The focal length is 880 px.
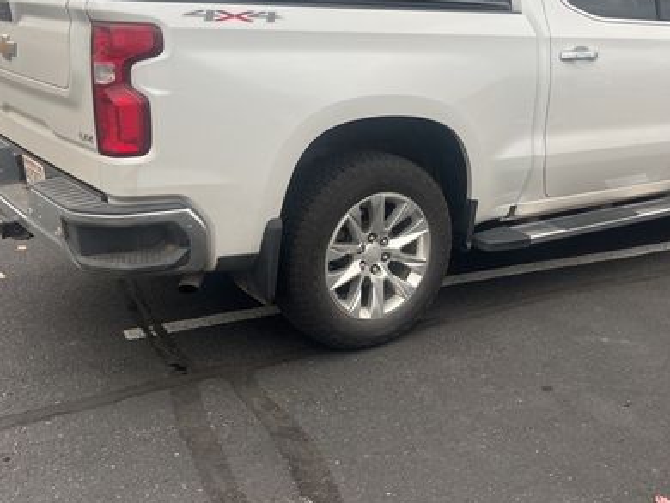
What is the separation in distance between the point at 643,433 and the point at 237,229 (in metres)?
1.77

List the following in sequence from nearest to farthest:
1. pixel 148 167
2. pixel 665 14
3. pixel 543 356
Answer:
pixel 148 167 → pixel 543 356 → pixel 665 14

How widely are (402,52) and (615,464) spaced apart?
1880mm

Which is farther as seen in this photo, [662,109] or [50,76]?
[662,109]

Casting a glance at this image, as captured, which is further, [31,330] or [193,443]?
[31,330]

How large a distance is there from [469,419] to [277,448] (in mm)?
772

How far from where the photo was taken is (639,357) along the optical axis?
4.06 m

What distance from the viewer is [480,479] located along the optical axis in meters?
3.09

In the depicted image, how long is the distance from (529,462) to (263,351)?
4.71ft

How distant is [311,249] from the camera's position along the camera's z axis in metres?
3.76

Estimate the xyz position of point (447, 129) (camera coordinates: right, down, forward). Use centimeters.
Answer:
(52, -56, 402)

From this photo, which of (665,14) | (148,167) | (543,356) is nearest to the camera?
(148,167)

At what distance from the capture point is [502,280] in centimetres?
509

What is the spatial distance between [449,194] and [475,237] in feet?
0.82

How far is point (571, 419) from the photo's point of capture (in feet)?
11.5

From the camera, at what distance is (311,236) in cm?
374

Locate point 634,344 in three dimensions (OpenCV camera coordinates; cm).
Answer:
(145, 45, 421)

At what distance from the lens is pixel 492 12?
13.3 ft

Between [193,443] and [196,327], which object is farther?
[196,327]

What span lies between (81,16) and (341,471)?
6.23 feet

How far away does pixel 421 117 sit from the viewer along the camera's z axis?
390cm

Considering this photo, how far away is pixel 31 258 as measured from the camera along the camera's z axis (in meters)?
5.39

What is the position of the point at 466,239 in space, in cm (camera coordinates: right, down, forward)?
(65, -6, 436)
